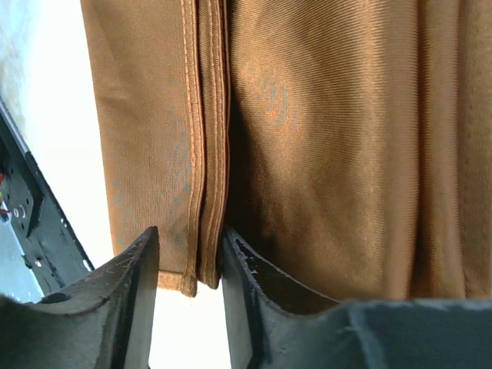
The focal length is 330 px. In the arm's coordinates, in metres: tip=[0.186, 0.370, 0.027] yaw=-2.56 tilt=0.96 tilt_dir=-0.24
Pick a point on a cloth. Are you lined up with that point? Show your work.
Cloth: pixel (300, 114)
Where the gripper would land, going straight down: (189, 232)
Gap right in the picture ≈ 0.048 m
Gap up in the picture ≈ 0.052 m
Picture right, in the arm's axes = (cos(yaw), sin(yaw)) = (cos(-2.56), sin(-2.56)) = (-0.836, -0.549)
Picture up, in the arm's axes = (-sin(yaw), cos(yaw)) = (0.549, -0.836)
Move = gap right × picture right + gap up × picture up = 0.048 × (-0.836, -0.549) + 0.052 × (0.549, -0.836) = (-0.012, -0.070) m
New position = tip + move = (0.186, 0.370) + (-0.012, -0.070) = (0.174, 0.300) m
Distance to move = √((-0.012)² + (-0.070)²) = 0.071 m
Lined up (within 0.02 m)? 0.071 ≥ 0.02, so no
